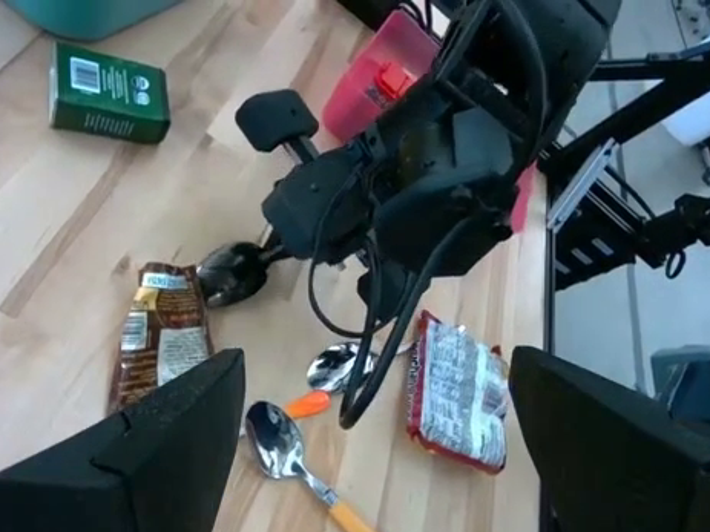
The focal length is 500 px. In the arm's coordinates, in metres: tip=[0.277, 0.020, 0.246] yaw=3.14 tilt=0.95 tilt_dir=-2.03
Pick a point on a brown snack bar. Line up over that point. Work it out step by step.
Brown snack bar: at (160, 325)
Spot straight below the gripper: (130, 473)
Offset right in the image ≈ -0.002 m
Offset up in the image ≈ 0.090 m
Image right, in the arm's axes = (cos(yaw), sin(yaw)) = (cos(3.14), sin(3.14)) = (-1.000, 0.002)
Image up, in the arm's axes = (-sin(yaw), cos(yaw)) = (-0.002, -1.000)
Move = offset right × image right + offset up × image up = -0.002 × (-1.000, 0.002) + 0.090 × (-0.002, -1.000) = (0.002, -0.090) m
Goal = tip + move = (0.277, 0.020) + (0.002, -0.090) = (0.279, -0.070) m
Distance to move = √(0.002² + (-0.090)²) = 0.090 m
Already lined up (within 0.02 m)? 0.090 ≥ 0.02, so no
